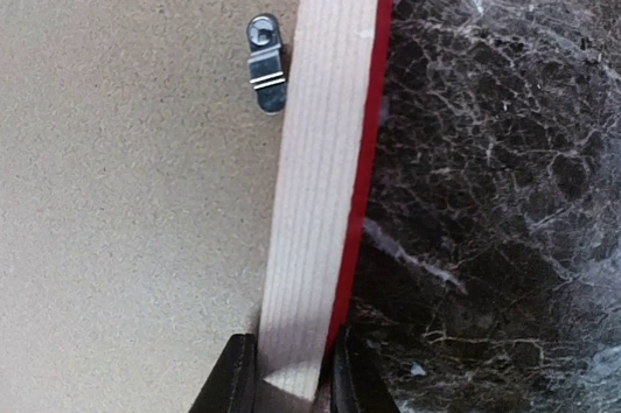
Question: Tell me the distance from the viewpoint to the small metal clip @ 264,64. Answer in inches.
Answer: The camera is 3.7 in from the small metal clip @ 264,64.

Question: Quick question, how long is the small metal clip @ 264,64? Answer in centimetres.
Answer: I make the small metal clip @ 264,64 about 2.5 cm.

